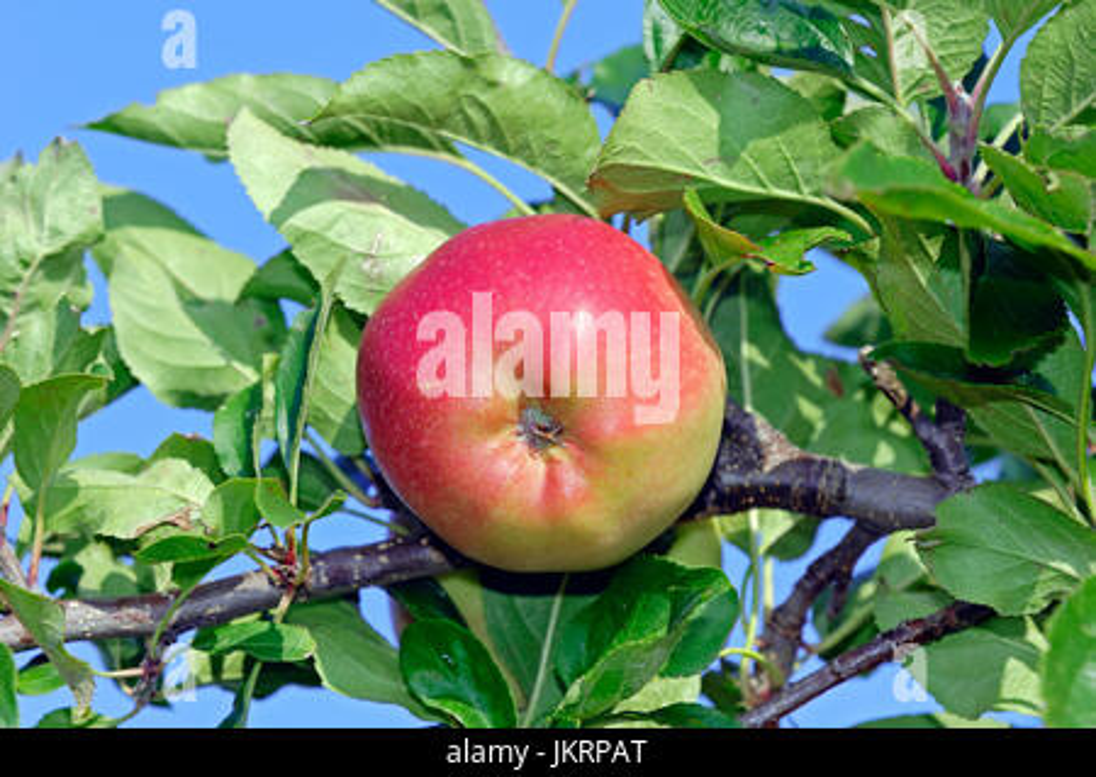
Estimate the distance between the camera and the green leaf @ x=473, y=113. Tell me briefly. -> The green leaf @ x=473, y=113 sits about 44.8 centimeters away.
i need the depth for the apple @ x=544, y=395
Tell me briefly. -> Maybe 41.8 centimeters.
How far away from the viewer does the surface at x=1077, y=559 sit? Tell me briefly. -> Estimated at 40.6 centimeters.
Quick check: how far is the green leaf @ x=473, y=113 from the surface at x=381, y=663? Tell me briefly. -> Around 12.5 centimeters, point to point.
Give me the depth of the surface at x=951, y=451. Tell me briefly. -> I'd estimate 45.0 centimeters.
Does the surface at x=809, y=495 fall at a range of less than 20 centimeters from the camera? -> No
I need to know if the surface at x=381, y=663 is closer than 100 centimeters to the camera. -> Yes
